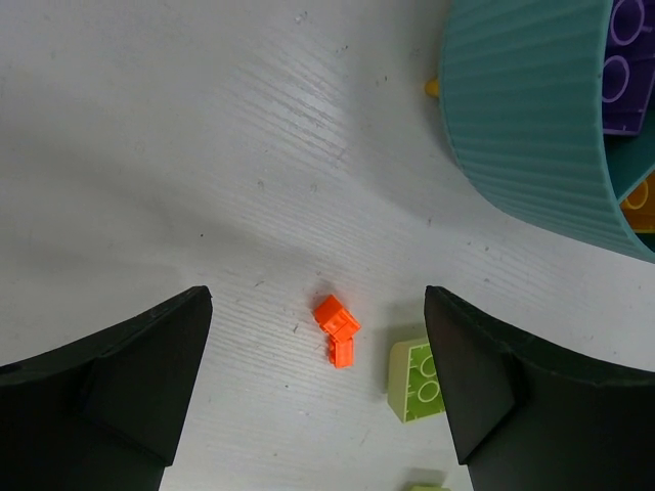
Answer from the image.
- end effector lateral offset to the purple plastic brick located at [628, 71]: Right: 0.099 m
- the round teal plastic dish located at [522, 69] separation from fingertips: 0.099 m
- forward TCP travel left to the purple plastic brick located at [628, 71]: 0.039 m
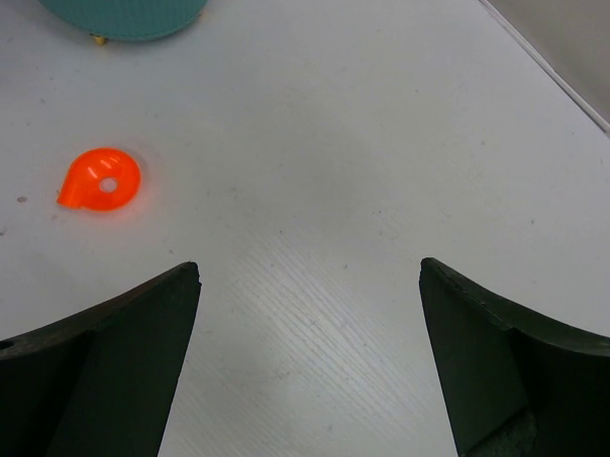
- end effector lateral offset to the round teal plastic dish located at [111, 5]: Left: 0.141 m
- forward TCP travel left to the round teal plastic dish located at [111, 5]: 0.209 m
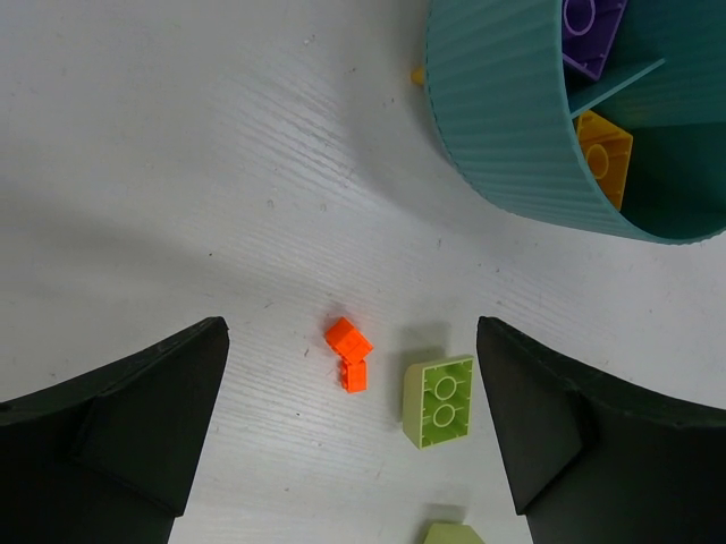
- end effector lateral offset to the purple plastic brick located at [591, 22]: Right: 0.077 m
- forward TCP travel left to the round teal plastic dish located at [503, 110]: 0.058 m
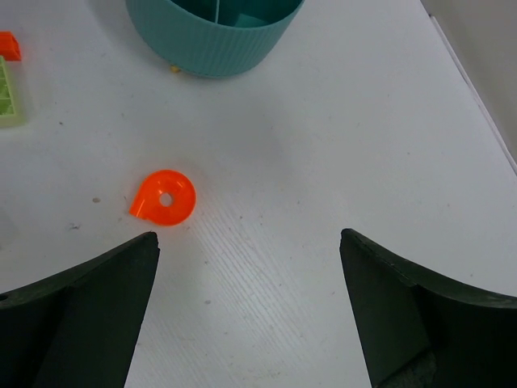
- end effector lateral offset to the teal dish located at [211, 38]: Left: 0.030 m
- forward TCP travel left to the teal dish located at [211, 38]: 0.159 m
